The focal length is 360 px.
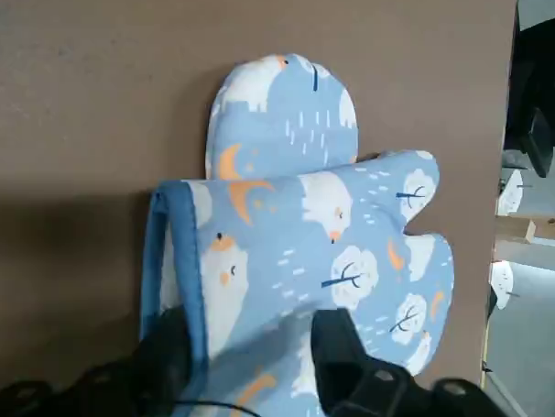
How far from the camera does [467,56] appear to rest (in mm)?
335

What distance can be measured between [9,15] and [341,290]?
189 mm

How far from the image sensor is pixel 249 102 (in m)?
0.172

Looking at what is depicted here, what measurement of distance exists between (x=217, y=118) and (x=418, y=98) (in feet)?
0.651

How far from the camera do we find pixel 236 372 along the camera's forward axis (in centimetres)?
14.7

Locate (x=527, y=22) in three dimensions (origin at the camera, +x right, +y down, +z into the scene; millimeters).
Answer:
(1585, -1178, 2216)

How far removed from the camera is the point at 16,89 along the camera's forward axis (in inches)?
5.35

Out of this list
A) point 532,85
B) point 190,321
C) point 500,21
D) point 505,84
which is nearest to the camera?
point 190,321

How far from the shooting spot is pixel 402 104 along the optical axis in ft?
0.927

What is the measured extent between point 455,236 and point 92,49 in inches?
13.69

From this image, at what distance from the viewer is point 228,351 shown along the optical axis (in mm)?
144

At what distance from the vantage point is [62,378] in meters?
0.156

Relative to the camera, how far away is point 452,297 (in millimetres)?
370

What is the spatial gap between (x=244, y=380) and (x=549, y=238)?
220.6cm

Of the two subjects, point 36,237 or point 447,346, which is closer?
point 36,237

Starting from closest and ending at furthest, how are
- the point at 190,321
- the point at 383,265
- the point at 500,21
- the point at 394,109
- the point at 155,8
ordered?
the point at 190,321 → the point at 155,8 → the point at 383,265 → the point at 394,109 → the point at 500,21

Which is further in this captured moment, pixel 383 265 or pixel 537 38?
pixel 537 38

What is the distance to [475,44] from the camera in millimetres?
343

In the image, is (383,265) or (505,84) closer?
(383,265)

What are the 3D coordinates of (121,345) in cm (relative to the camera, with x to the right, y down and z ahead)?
(-7.5, 6.6, 17.0)

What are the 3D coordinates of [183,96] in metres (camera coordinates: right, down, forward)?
(-0.046, -0.055, 0.176)

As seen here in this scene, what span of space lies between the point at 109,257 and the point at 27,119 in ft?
0.215

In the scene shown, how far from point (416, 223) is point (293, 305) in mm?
187
